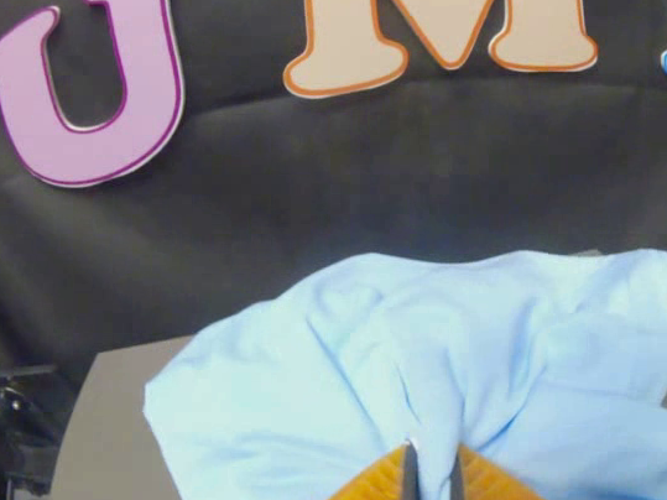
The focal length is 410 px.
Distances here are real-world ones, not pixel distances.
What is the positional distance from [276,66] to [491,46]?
0.722 ft

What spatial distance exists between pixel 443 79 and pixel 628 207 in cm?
34.1

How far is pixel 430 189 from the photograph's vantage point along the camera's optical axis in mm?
455

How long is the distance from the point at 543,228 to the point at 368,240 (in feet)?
0.769

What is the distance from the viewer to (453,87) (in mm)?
386

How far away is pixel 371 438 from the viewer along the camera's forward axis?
5.42 inches

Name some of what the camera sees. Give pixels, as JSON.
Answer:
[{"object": "shirt", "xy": [442, 370]}]

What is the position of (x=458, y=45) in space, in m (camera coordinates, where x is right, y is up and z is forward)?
(0.110, 0.248, 0.356)

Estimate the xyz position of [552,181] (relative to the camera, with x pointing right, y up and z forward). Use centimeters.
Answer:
(26.4, 10.6, 44.6)

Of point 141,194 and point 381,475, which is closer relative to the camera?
point 381,475

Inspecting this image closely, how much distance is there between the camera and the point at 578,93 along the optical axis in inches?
15.07

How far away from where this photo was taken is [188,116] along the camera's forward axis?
1.315 feet

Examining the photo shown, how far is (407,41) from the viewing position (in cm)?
35.6

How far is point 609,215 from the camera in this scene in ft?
1.554

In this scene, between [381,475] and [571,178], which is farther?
[571,178]

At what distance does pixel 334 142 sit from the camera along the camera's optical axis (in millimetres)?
423

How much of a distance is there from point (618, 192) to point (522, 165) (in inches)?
6.47
